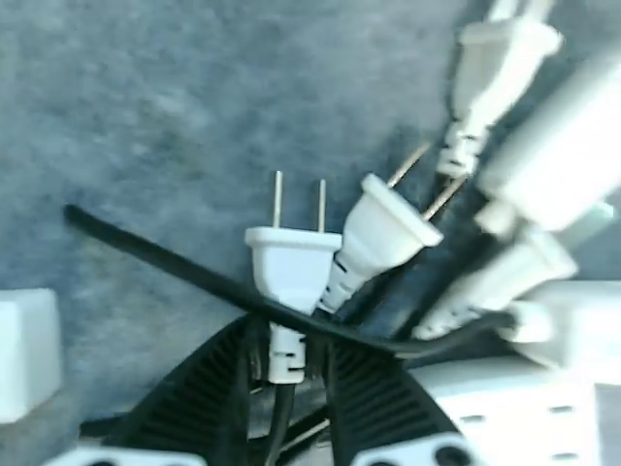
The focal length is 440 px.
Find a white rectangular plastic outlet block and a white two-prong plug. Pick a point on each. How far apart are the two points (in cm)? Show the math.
White rectangular plastic outlet block: pixel (31, 349), depth ≈ 11.9 cm
White two-prong plug: pixel (386, 232), depth ≈ 12.2 cm
Gap in the image plane ≈ 10.2 cm
Depth gap = 12.2 - 11.9 = 0.3 cm
Total distance = √(gap in the image plane² + depth gap²) = √(10.2² + 0.3²) = 10.2 cm
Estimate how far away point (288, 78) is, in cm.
12.4
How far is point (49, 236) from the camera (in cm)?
12.3
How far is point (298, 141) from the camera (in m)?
0.13
